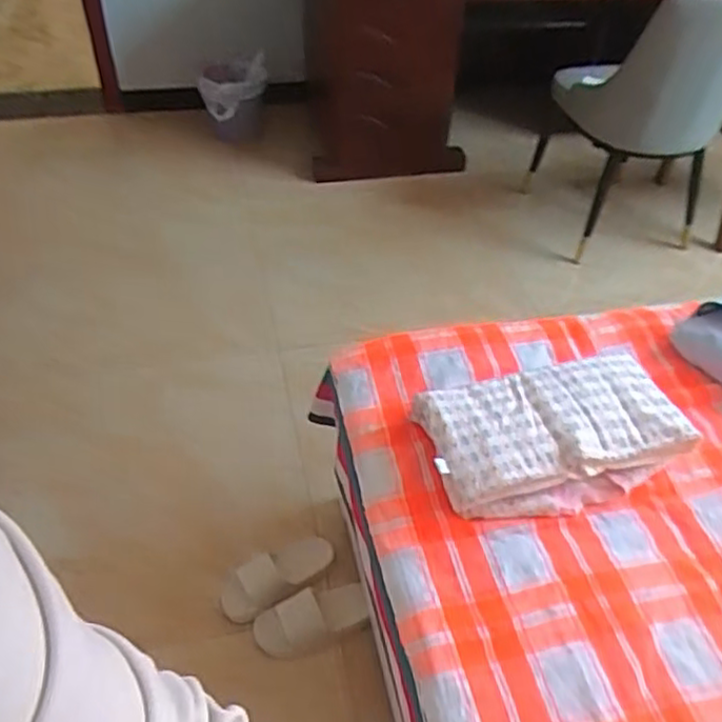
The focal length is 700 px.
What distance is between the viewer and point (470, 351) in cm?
132.2

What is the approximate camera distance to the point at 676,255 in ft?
8.079

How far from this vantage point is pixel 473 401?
1.165 meters

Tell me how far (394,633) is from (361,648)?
1.351 feet

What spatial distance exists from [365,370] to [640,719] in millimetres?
689

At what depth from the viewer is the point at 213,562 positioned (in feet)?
5.005

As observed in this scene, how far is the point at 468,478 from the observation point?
3.465 feet

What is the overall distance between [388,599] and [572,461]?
344mm

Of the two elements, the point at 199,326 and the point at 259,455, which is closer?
the point at 259,455

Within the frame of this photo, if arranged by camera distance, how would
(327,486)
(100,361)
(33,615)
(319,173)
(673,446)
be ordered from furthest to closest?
(319,173), (100,361), (327,486), (673,446), (33,615)

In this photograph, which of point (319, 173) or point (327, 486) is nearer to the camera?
point (327, 486)

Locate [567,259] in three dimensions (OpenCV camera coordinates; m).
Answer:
(0.727, -0.357, 2.476)

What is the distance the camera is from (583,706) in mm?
886

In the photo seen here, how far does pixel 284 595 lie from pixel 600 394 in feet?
2.457

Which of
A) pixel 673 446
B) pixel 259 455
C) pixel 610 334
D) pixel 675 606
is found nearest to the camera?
pixel 675 606

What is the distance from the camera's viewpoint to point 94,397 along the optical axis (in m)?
2.051

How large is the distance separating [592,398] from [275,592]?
751 millimetres

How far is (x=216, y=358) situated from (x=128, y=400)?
0.281 meters

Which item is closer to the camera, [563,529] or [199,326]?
[563,529]

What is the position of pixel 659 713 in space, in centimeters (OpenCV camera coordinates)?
(37.7, 44.4, 88.9)

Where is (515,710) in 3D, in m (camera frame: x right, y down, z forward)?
(0.194, 0.439, 0.884)

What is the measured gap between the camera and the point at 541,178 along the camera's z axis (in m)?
2.813

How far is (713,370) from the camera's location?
1288mm
